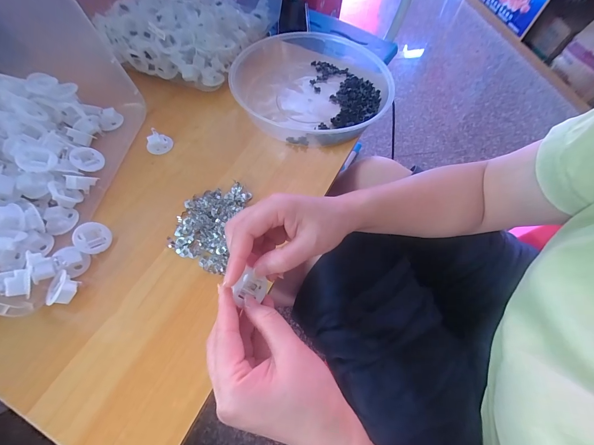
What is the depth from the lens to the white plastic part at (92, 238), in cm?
30.2
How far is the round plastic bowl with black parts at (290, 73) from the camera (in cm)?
42.1
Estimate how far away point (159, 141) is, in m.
0.373
